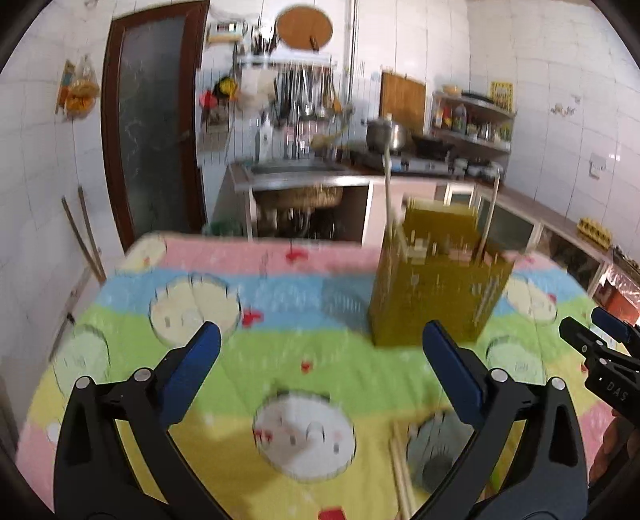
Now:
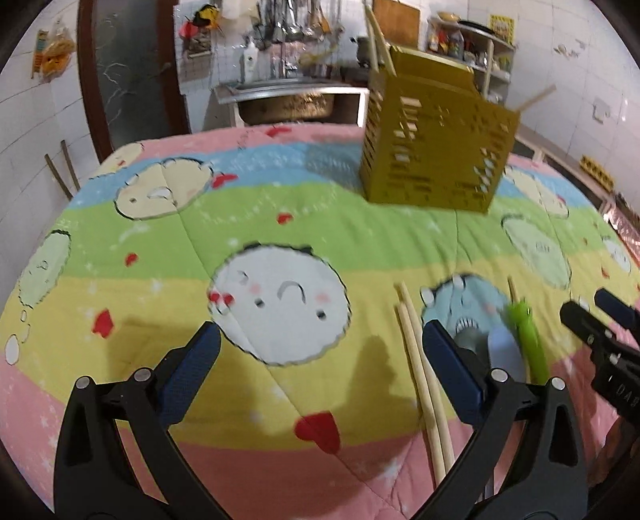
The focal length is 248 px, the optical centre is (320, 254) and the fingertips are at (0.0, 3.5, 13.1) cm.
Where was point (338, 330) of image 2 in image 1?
[347, 458]
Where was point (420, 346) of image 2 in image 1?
[403, 469]
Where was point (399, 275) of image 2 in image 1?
[393, 416]
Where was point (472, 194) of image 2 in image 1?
[463, 331]
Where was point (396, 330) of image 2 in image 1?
[387, 458]
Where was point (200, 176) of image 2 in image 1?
[228, 306]
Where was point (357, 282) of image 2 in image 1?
[362, 422]
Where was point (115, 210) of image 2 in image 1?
[150, 328]
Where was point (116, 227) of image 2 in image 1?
[154, 349]
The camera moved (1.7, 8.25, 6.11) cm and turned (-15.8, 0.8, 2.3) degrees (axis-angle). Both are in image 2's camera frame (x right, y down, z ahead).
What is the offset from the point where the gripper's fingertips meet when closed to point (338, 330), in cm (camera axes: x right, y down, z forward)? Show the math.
Match in image 1: (347, 458)
Lens distortion: too large to triangulate
Depth ~ 14.5 cm
Right of the camera ~ 1.1 cm
Down from the camera ~ 4.6 cm
Offset = (right, down, depth) - fingertips = (1.1, 4.6, 14.5) - (0.0, 3.5, 13.1) = (1.1, 1.1, 1.4) cm
Is that point where the fingertips would close? maybe
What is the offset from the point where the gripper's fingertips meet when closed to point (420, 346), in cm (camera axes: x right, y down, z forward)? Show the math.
Match in image 1: (403, 469)
Lens distortion: too large to triangulate
Depth ~ 13.6 cm
Right of the camera ~ 6.2 cm
Down from the camera ~ 5.6 cm
Offset = (right, down, depth) - fingertips = (6.2, 5.6, 13.6) - (0.0, 3.5, 13.1) = (6.2, 2.1, 0.5) cm
Is that point where the fingertips would close? no
